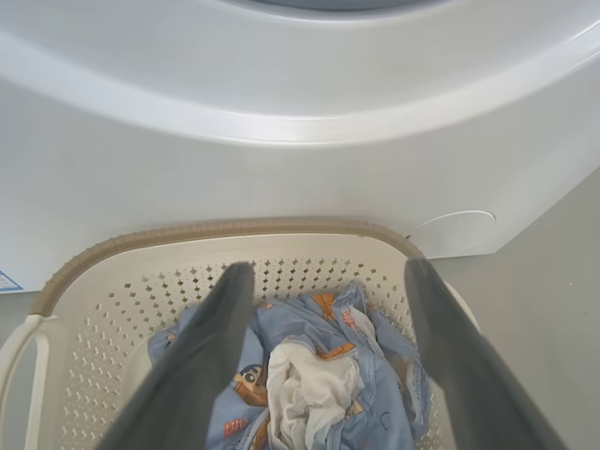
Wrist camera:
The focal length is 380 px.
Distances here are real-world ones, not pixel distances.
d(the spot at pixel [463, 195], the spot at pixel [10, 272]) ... 37.8cm
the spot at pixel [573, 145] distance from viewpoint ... 28.6cm
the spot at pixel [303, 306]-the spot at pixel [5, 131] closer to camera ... The spot at pixel [5, 131]
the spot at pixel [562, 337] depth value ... 45.2cm
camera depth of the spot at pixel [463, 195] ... 33.0cm
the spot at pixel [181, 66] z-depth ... 20.3cm
